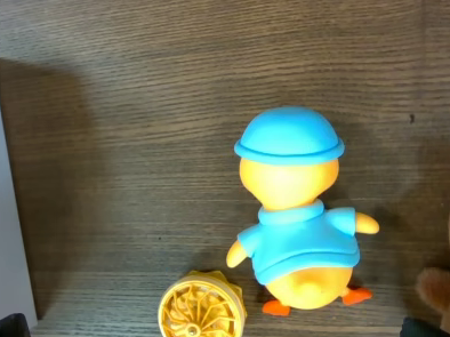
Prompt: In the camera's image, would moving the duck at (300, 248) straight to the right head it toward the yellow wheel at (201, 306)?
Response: no

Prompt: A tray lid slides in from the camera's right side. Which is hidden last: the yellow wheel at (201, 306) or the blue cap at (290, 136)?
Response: the yellow wheel

